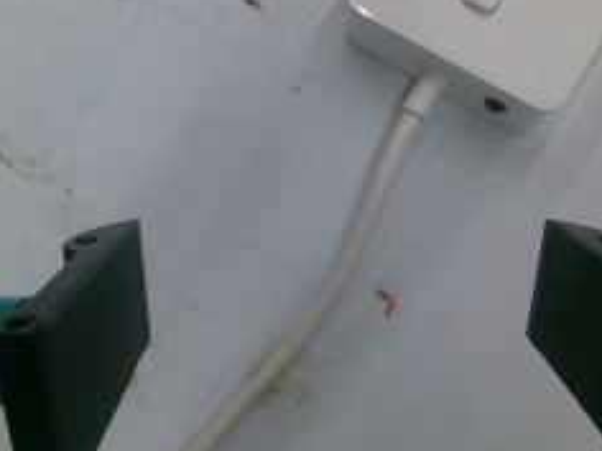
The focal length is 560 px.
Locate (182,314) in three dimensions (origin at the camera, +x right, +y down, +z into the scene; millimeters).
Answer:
(-49, 37, 224)

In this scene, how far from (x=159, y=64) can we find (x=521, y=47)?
14.3 cm

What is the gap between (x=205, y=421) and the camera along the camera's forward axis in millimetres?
219

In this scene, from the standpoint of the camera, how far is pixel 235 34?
0.771 ft

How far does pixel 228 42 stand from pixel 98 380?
0.592 feet

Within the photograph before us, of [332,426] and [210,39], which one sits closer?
[332,426]

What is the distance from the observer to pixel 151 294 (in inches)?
8.90

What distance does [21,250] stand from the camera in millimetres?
233

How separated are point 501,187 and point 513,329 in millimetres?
56

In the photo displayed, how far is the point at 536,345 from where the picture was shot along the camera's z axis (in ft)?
0.39

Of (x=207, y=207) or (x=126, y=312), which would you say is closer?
(x=126, y=312)

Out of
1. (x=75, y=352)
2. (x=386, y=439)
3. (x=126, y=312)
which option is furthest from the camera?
(x=386, y=439)

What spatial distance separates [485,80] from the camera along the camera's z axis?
196 mm

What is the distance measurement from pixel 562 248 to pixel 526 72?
0.361 feet

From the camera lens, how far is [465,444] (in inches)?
8.25

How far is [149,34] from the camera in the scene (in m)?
0.24

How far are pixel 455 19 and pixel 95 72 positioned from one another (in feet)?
0.49

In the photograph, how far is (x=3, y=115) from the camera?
0.24 meters

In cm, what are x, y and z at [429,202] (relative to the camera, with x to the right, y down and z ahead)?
(5.1, -0.9, 22.0)

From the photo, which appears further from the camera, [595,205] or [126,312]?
[595,205]

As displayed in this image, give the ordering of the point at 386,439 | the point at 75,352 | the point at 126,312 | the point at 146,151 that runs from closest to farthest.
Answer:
the point at 75,352 → the point at 126,312 → the point at 386,439 → the point at 146,151

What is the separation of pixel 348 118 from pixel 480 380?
0.12 m

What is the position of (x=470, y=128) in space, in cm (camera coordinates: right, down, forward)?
(6.7, -3.8, 22.2)
